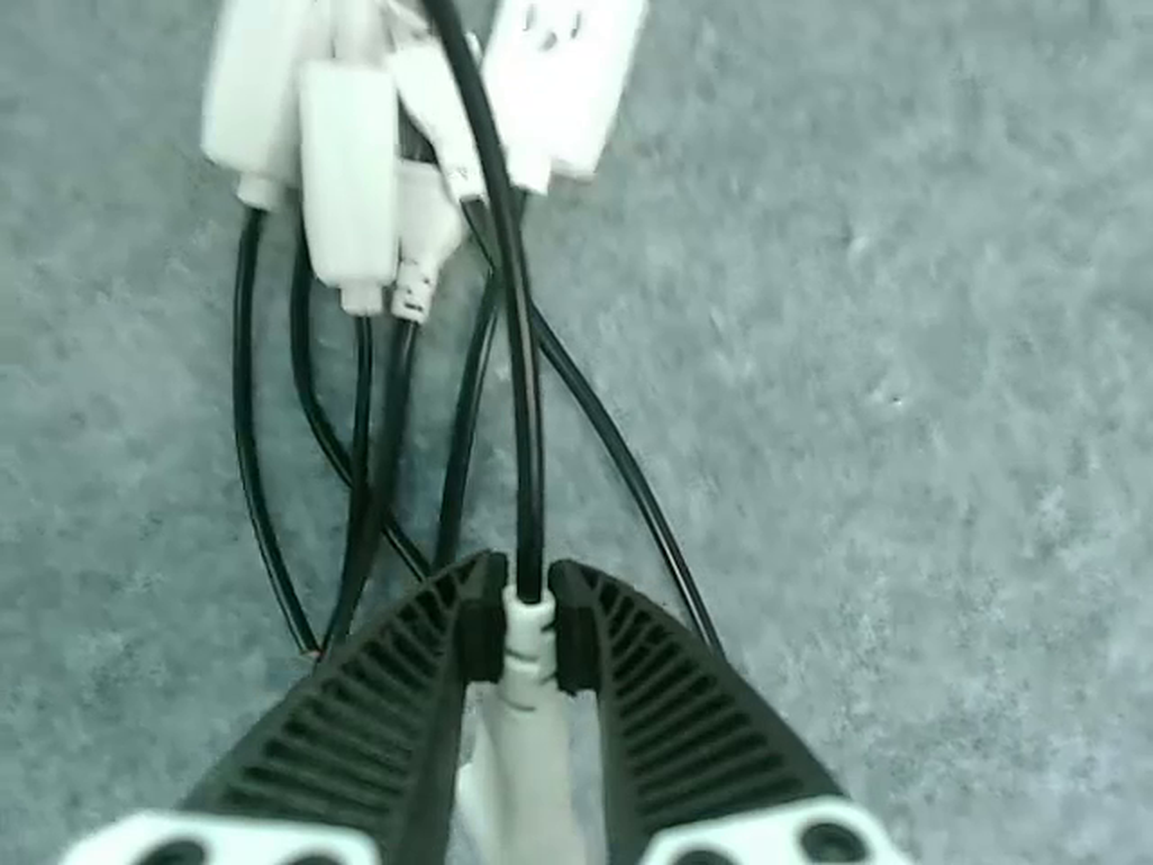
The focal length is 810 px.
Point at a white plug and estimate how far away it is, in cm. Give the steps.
Location: (429, 215)
Edge pixels: (425, 320), (434, 167)
Apparent span = sqrt((434 - 425)^2 + (320 - 167)^2) = 153 px
Real span: about 3.7 cm
Distance from the camera = focal length * real span / apparent span = 810 * 3.7 / 153 = 19.6 cm
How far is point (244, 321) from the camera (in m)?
0.219
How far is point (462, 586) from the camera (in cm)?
11.7
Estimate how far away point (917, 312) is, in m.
0.181
